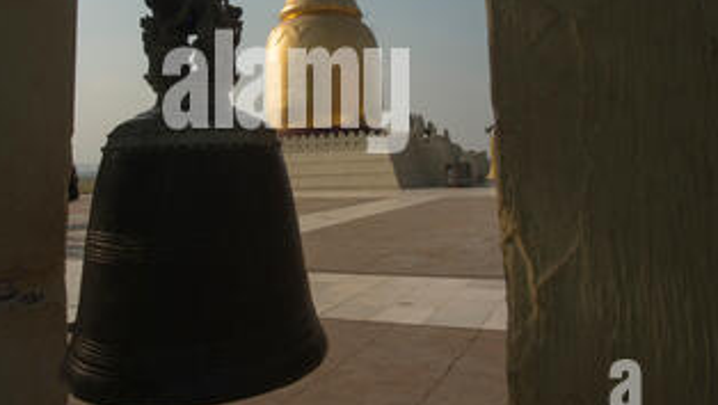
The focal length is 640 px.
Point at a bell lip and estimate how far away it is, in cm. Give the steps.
Location: (202, 396)
Opposite edges: (72, 394), (323, 360)
Apparent span = sqrt((323 - 72)^2 + (394 - 360)^2) = 253 px
True span ≈ 63.0 cm
Depth = focal length * true span / apparent span = 640 * 63.0 / 253 = 159.4 cm
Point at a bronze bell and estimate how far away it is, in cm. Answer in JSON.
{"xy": [188, 213], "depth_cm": 160.0}
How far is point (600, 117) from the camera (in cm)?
116.3
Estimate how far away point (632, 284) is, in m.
1.14
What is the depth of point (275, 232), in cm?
172.4
